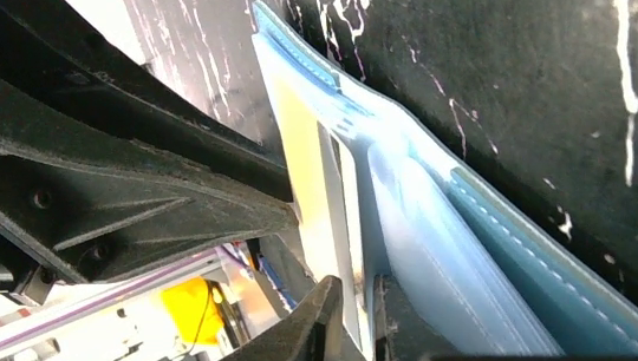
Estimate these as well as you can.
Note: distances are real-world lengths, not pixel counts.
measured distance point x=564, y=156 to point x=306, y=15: 9.4 centimeters.
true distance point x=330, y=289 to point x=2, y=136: 9.7 centimeters.
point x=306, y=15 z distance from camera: 14.8 centimeters.
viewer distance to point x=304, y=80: 13.7 centimeters.
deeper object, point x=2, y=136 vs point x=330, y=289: Point x=2, y=136.
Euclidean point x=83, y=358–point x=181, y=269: 47.5 centimeters.
